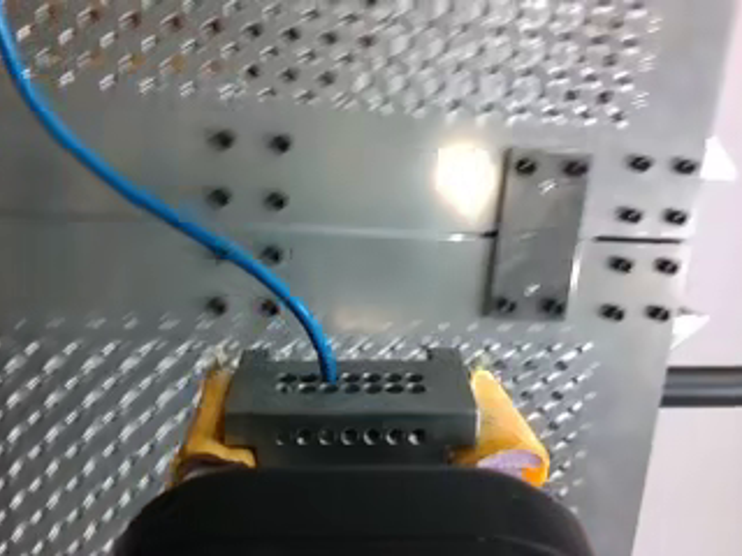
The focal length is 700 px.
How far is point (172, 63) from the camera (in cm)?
36.0
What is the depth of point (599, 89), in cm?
39.7
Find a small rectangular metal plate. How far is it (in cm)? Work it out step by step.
Pixel: (539, 232)
Endpoints: (522, 318), (549, 151)
Apparent size = √((549 − 522)² + (318 − 151)²) = 169 px
Physical size ≈ 9.8 cm
Depth = focal length × physical size / apparent size = 700 × 9.8 / 169 = 40.6 cm
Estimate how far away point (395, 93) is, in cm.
38.0
